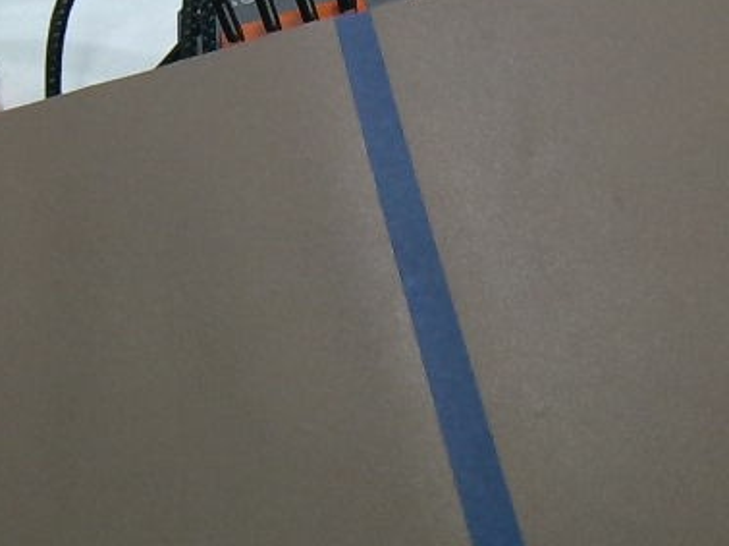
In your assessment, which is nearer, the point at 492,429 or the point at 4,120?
the point at 492,429

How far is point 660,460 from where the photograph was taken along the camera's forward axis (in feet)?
0.60

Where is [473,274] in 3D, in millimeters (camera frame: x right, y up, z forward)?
(25, 0, 208)

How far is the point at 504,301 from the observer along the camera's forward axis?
203mm

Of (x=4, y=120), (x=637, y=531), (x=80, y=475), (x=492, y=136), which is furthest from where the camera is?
(x=4, y=120)

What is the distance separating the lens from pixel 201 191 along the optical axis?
0.752ft

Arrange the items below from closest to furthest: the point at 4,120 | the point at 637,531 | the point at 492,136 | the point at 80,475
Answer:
1. the point at 637,531
2. the point at 80,475
3. the point at 492,136
4. the point at 4,120

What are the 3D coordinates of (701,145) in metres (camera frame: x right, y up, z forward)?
(0.081, 0.031, 0.216)

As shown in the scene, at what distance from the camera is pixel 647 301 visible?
19.9 centimetres

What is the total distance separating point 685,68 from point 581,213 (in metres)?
0.05

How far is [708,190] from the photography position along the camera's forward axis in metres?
0.21

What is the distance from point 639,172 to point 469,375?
6.6 centimetres

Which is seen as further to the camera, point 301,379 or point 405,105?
point 405,105

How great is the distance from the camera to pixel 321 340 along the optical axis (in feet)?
0.67

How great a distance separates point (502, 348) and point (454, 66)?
0.268 feet

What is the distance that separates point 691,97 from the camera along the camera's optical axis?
0.22 metres

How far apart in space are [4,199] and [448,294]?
0.397ft

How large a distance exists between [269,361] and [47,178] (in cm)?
8.4

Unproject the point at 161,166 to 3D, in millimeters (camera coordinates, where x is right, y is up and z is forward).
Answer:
(-53, 28, 235)

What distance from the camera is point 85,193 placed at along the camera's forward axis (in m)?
0.23

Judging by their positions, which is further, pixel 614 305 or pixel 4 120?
pixel 4 120

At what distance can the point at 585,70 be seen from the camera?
23.1 centimetres

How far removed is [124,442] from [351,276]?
0.211 ft
